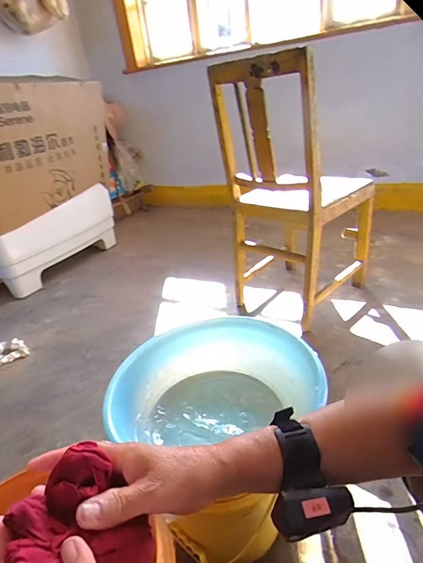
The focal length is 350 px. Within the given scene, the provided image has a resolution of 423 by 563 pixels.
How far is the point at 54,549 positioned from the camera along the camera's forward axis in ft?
0.786

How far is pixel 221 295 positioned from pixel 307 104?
2.703ft

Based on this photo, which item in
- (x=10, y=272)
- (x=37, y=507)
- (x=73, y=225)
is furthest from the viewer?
(x=73, y=225)

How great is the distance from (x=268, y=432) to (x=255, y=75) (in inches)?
38.41

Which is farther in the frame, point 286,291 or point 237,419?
point 286,291

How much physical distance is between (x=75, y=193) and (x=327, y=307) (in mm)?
1379

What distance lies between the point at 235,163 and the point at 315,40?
125.9cm

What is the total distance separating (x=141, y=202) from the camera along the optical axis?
2.789 m

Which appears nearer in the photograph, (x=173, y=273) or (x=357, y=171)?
(x=173, y=273)

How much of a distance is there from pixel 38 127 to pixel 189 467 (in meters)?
1.790

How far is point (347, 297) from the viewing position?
4.682 feet

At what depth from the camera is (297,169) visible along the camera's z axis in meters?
2.364

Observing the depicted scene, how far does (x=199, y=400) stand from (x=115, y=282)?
1.218 metres

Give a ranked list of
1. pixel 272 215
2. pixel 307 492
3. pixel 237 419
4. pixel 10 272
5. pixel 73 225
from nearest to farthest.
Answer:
pixel 307 492 < pixel 237 419 < pixel 272 215 < pixel 10 272 < pixel 73 225

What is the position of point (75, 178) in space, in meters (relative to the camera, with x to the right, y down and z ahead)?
(-0.708, -0.537, 1.843)

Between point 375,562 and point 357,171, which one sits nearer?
point 375,562

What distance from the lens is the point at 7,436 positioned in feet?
3.233

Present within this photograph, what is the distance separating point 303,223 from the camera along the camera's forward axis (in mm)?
1112

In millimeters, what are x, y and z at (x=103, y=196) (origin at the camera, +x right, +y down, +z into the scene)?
(-639, -501, 2091)

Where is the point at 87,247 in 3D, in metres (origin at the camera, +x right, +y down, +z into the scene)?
(-0.735, -0.203, 2.097)

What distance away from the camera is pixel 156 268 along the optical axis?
1889mm

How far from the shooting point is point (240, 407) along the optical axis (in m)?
0.645

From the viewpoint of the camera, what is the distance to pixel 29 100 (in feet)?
5.207
